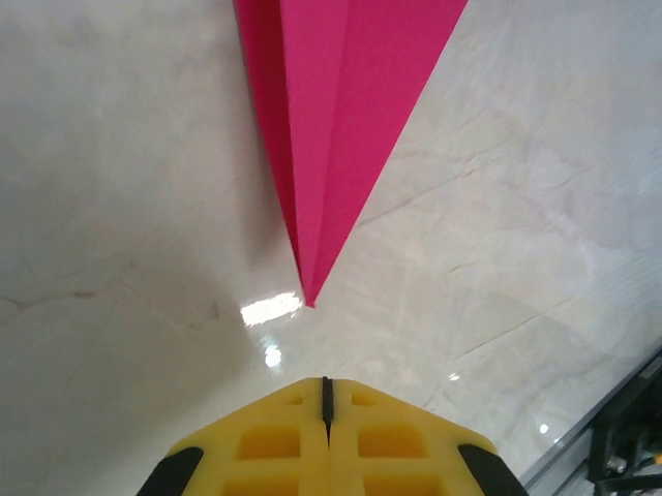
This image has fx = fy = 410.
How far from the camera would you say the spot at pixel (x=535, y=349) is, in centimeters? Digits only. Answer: 20.5
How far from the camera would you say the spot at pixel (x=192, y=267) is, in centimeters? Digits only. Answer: 9.2
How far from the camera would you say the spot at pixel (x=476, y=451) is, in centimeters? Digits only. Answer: 6.2
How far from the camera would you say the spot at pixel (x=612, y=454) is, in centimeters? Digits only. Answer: 28.5
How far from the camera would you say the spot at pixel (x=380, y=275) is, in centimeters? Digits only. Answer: 12.9
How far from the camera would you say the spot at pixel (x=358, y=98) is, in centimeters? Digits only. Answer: 10.3
